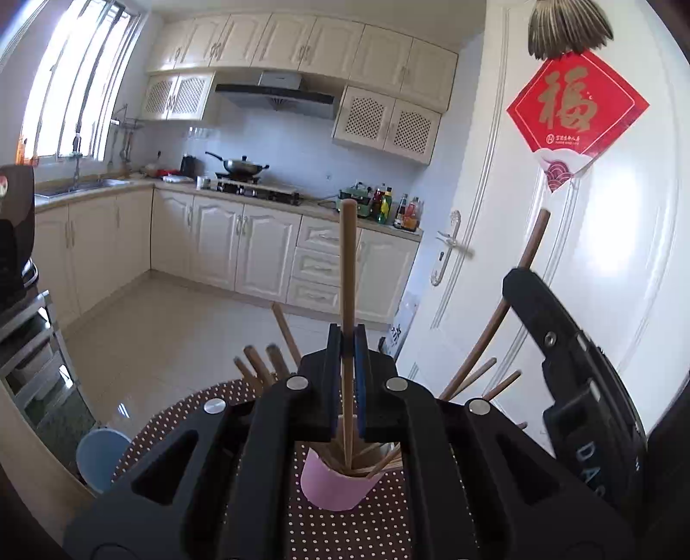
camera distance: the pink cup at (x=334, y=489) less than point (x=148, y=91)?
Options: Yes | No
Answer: Yes
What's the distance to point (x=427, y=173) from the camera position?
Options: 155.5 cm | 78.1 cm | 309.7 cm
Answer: 155.5 cm
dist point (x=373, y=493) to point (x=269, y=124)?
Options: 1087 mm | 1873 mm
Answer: 1873 mm
